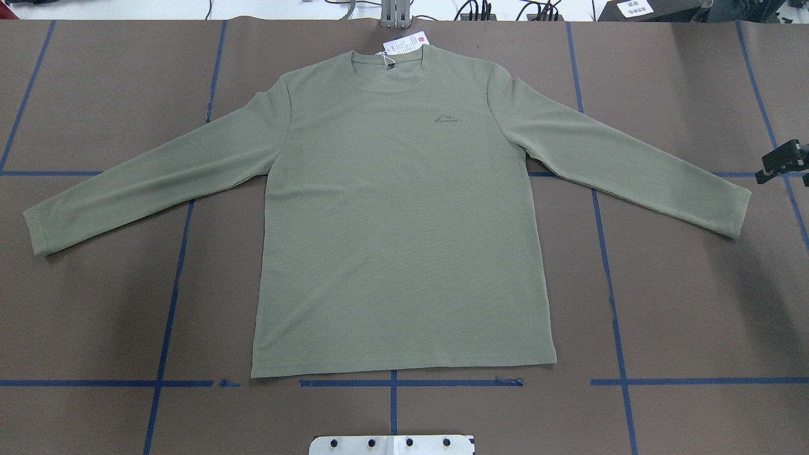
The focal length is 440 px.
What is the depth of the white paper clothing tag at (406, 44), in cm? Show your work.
Opposite edges: (385, 51), (427, 37)
Physical size: about 10.3 cm
Apparent size = sqrt((427 - 385)^2 + (51 - 37)^2) = 44 px
Distance from the camera = focal length * physical size / apparent size = 440 * 10.3 / 44 = 103.0 cm
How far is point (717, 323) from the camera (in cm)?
79.7
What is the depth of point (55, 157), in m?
0.900
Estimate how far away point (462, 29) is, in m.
1.030
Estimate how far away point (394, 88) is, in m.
0.972
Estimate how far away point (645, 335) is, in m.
0.791
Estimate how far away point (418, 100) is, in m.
0.960
